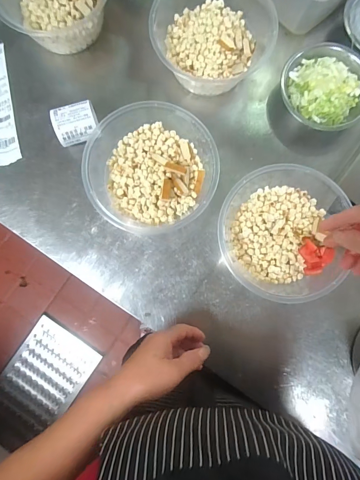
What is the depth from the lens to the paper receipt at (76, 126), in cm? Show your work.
Edges: (53, 130), (96, 117)
Physical size parallel to the image plane: about 6.5 cm
Size in pixels = sqrt((96 - 53)^2 + (130 - 117)^2) = 45 px
Focal length: about 300 px
Distance = focal length * physical size / size in pixels = 300 * 6.5 / 45 = 43.3 cm
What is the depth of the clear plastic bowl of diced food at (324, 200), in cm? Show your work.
Edges: (284, 163), (284, 303)
Physical size parallel to the image plane: about 18.9 cm
Size in pixels = 303 - 163 = 140 px
Distance = focal length * physical size / size in pixels = 300 * 18.9 / 140 = 40.5 cm
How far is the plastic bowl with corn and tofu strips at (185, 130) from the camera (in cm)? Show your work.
Edges: (81, 168), (220, 168)
Physical size parallel to the image plane: about 19.2 cm
Size in pixels = 220 - 81 = 139 px
Distance = focal length * physical size / size in pixels = 300 * 19.2 / 139 = 41.4 cm
